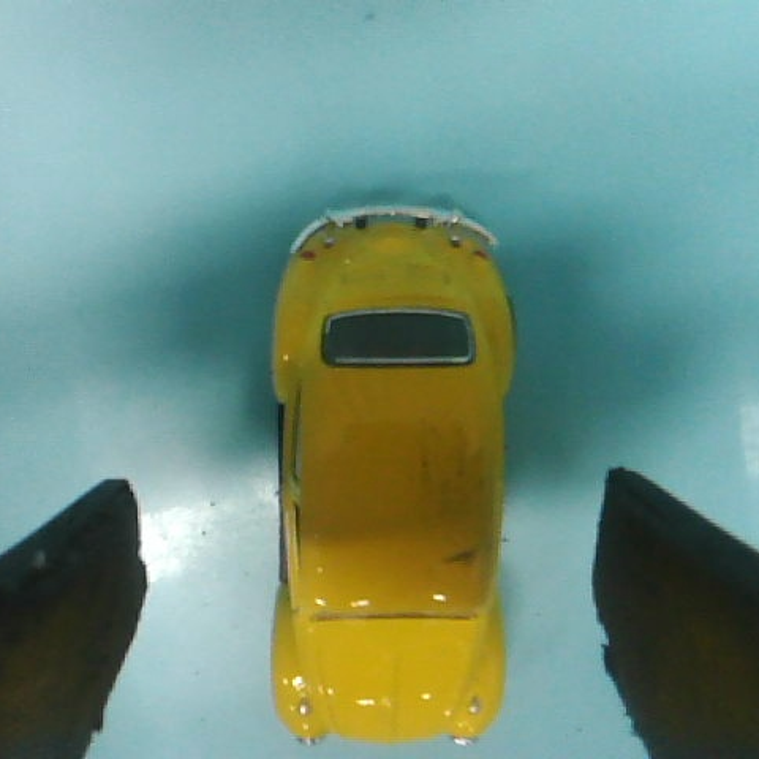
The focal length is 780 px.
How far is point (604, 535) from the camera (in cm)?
11.3
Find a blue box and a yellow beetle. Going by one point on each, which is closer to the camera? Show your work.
Blue box: pixel (97, 192), depth ~ 15.4 cm
Yellow beetle: pixel (389, 492), depth ~ 12.2 cm
Comparison: 12.2 < 15.4
Answer: yellow beetle
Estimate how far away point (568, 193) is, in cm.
15.7
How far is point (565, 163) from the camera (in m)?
0.156
